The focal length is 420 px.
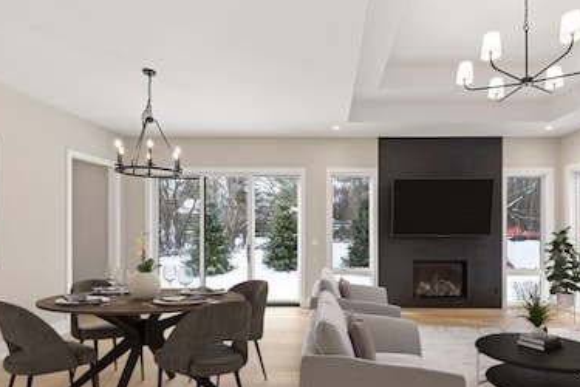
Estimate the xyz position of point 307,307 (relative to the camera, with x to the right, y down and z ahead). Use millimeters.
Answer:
(285, 1756, 6299)

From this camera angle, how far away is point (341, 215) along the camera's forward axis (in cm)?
661

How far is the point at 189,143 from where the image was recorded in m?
6.75

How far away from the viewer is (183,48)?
11.6 ft

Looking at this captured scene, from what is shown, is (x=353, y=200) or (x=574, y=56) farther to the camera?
(x=353, y=200)

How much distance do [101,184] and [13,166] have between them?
2.25 metres

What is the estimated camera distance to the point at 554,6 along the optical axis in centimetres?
357

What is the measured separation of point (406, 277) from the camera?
635 cm

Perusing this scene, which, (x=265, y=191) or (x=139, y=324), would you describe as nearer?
(x=139, y=324)

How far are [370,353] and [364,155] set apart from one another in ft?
15.0

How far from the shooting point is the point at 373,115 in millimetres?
5728

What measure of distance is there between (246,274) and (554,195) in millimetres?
4967

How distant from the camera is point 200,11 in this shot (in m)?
2.95

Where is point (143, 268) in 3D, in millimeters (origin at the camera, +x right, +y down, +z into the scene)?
(-1104, 587, 3281)

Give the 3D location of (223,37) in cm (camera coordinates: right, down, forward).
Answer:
(-48, -115, 331)

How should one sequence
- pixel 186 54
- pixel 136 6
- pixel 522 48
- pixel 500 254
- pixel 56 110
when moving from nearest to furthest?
1. pixel 136 6
2. pixel 186 54
3. pixel 522 48
4. pixel 56 110
5. pixel 500 254

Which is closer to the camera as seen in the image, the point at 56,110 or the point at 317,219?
the point at 56,110

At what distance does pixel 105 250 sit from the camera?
669 cm

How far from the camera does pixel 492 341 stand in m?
3.05

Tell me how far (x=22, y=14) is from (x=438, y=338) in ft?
15.5

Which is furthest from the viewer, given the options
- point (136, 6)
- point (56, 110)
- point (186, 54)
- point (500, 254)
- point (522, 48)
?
point (500, 254)

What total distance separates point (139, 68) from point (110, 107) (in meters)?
1.44

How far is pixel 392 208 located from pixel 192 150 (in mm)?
3203
